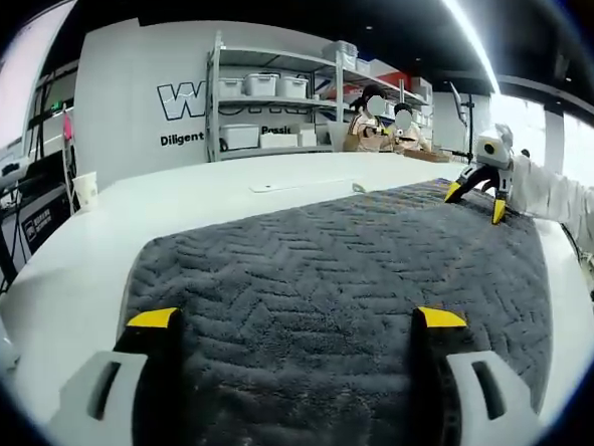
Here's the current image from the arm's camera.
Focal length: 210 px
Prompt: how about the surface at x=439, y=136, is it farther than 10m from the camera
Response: No.

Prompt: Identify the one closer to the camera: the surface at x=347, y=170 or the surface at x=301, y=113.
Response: The surface at x=347, y=170.

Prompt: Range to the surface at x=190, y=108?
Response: 2.0m.

